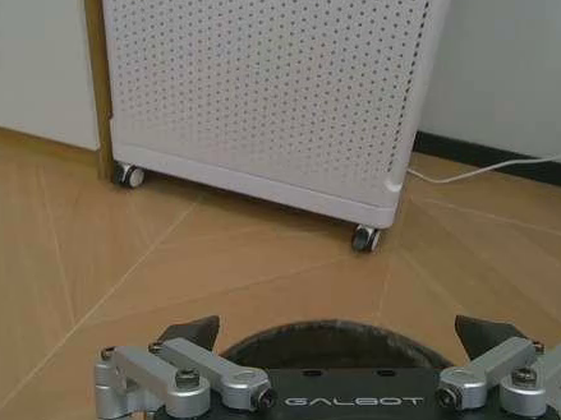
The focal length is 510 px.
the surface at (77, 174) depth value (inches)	42
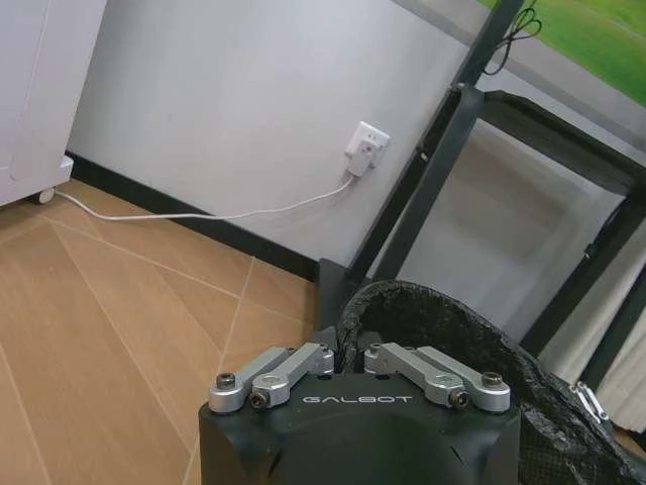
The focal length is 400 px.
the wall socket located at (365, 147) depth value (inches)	37
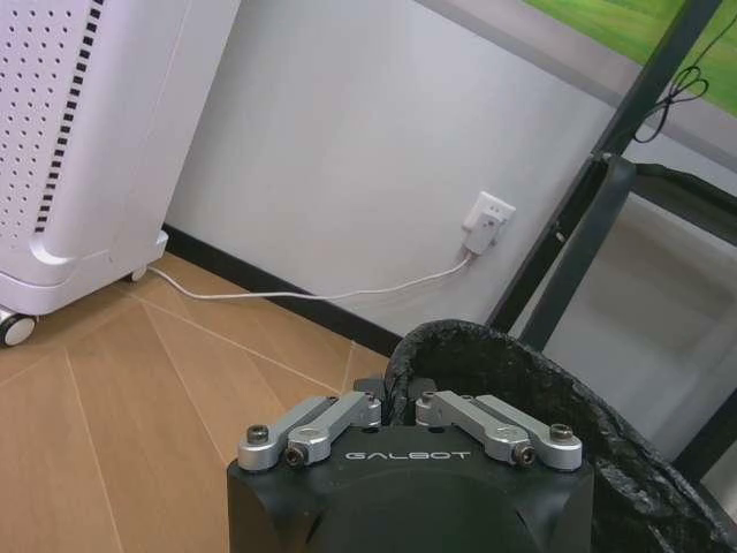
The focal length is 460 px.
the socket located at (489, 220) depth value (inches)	37
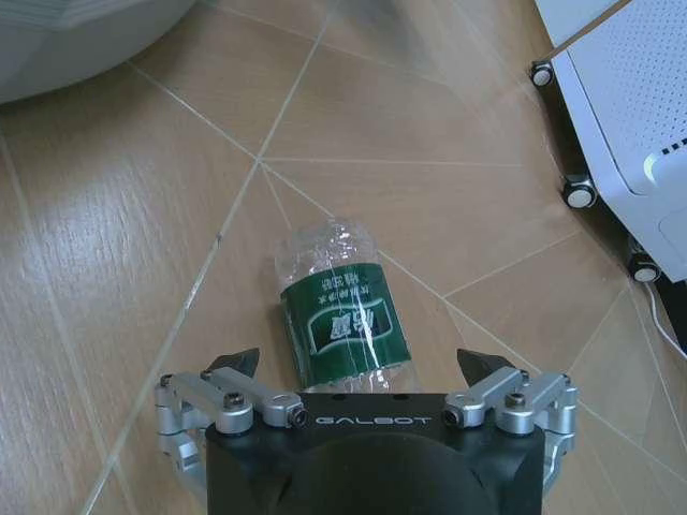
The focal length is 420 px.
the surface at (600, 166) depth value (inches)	31
